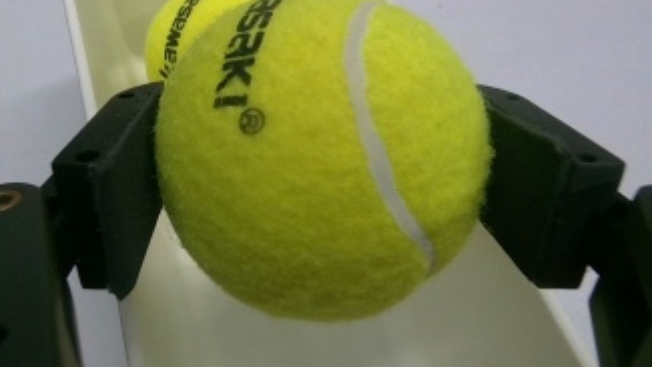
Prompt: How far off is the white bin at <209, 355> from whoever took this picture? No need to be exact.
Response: ~18 cm.

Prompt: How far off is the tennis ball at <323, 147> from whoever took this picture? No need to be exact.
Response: ~7 cm.

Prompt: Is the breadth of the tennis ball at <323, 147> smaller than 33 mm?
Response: No.

